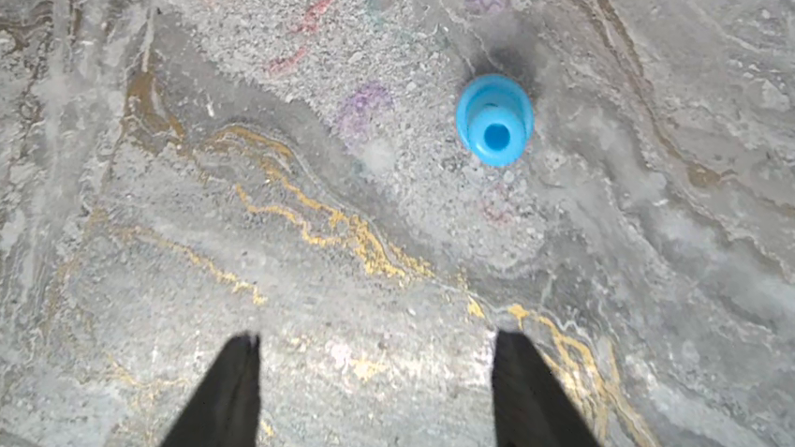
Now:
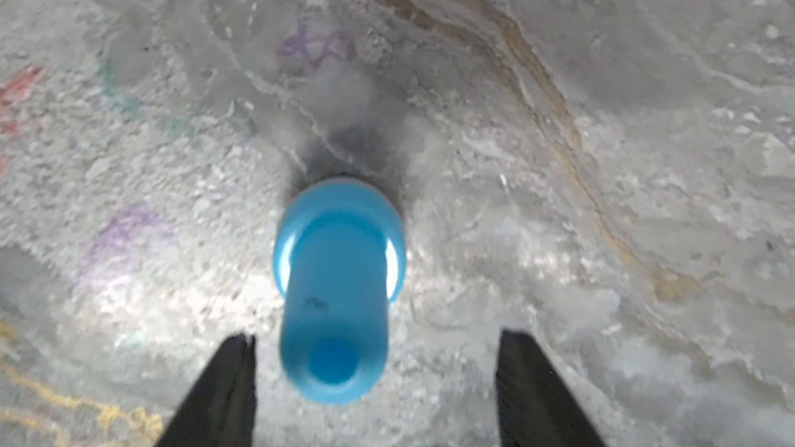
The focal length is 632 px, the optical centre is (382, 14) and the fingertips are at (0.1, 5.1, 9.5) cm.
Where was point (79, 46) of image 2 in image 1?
out of view
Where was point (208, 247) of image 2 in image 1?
[411, 114]
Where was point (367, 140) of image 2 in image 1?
[512, 57]
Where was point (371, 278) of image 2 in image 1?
[508, 144]
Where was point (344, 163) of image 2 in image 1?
[497, 69]
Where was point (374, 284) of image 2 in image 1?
[510, 148]
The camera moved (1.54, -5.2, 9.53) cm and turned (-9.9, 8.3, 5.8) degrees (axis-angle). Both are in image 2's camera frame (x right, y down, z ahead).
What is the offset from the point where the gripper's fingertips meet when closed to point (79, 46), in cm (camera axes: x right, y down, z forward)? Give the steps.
Match in image 1: out of view, so can't triangulate
Depth ≈ 12.6 cm
Right of the camera = (x − centre x) × depth / focal length = (79 − 382) × 12.6 / 632 = -6.0 cm
Down from the camera = (y − centre y) × depth / focal length = (46 − 14) × 12.6 / 632 = 0.6 cm
Offset = (right, down, depth) − fingertips = (-6.0, 0.6, 12.6) − (0.1, 5.1, 9.5) = (-6.1, -4.5, 3.1) cm
Between the fingers? no
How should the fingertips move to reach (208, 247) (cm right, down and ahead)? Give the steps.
Match in image 1: (411, 114)
Lens distortion: small
Without the rotation = (411, 114) rotated by (9.9, -8.3, -5.8) degrees = (324, 5)
Disparity in y = 5 − 247 = -242 px
Pixels from centre = 5 − 14 = -9 px
Depth = (focal length × move down − pixels from centre × move ahead) / disparity = (632 × (-5.2) − (-9) × 9.53) / (-242) = (-3286.4 − (-85.77)) / (-242) = -3200.63 / (-242) = 13.2 cm
Right of the camera ≈ -3.6 cm
Down from the camera ≈ 4.5 cm
Offset = (right, down, depth) − fingertips = (-3.6, 4.5, 13.2) − (0.1, 5.1, 9.5) = (-3.7, -0.6, 3.7) cm
Between the fingers? no
